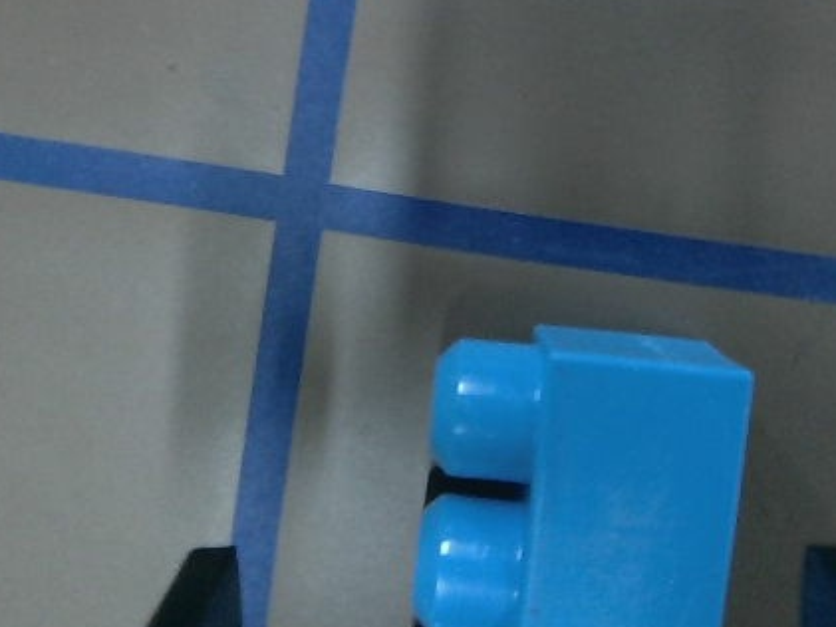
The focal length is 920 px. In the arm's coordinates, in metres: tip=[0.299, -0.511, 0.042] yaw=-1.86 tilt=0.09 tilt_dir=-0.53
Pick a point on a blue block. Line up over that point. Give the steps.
Blue block: at (598, 576)
Spot straight below the gripper: (521, 537)
Gap right in the picture: about 0.014 m
Gap up in the picture: about -0.007 m
Picture right, in the arm's axes = (cos(yaw), sin(yaw)) = (cos(-1.86), sin(-1.86)) = (-0.285, -0.958)
Picture up, in the arm's axes = (-sin(yaw), cos(yaw)) = (0.958, -0.285)
Move = gap right * picture right + gap up * picture up = 0.014 * (-0.285, -0.958) + (-0.007) * (0.958, -0.285) = (-0.011, -0.011) m
New position = tip + move = (0.299, -0.511) + (-0.011, -0.011) = (0.288, -0.522) m
Distance to move = sqrt((-0.011)^2 + (-0.011)^2) = 0.016 m
Lined up before moving (within 0.02 m)? 0.016 < 0.02, so yes
